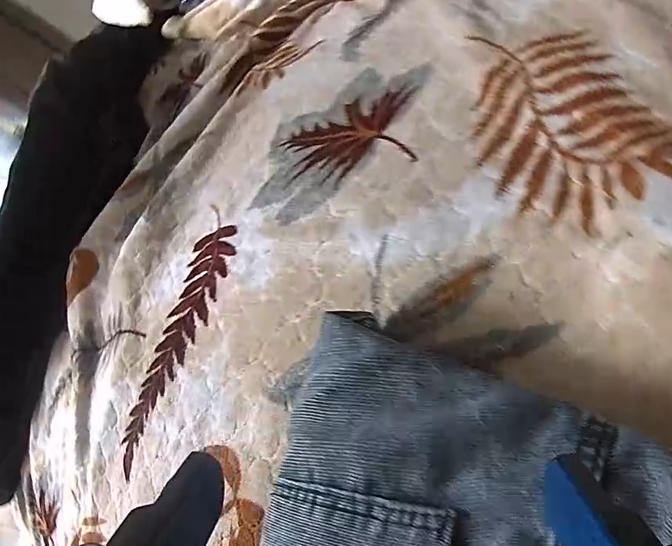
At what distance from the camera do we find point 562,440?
0.137m

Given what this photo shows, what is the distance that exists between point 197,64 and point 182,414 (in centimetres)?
44.0

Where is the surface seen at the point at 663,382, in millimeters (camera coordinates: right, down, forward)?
(127, 40, 152)

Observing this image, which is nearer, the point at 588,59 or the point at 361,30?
the point at 588,59

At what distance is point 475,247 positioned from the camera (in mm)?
241

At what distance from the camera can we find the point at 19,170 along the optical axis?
1.660 ft

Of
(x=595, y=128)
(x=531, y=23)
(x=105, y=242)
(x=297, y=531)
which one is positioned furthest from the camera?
(x=105, y=242)

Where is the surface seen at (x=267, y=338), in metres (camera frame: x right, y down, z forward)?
(-0.044, 0.042, 0.306)

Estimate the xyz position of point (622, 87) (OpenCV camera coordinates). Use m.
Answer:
(0.153, -0.107, 0.216)

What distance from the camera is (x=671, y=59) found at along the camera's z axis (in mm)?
203

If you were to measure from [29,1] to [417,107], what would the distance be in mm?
1244

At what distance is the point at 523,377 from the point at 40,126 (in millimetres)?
623

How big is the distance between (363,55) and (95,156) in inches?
16.27

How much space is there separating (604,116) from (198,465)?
0.795 ft

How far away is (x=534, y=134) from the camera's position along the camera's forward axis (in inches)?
9.62

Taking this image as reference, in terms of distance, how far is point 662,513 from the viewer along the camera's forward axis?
107mm

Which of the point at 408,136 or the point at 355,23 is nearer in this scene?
the point at 408,136

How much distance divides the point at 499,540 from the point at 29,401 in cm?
60.3

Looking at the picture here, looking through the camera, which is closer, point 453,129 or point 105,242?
point 453,129

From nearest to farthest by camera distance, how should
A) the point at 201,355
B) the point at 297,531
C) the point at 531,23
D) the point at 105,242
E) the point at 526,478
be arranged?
the point at 526,478 → the point at 297,531 → the point at 531,23 → the point at 201,355 → the point at 105,242

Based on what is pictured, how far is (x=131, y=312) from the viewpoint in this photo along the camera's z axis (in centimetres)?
41.9

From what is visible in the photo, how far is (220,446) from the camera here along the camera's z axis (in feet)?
0.963

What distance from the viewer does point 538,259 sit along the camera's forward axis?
215mm
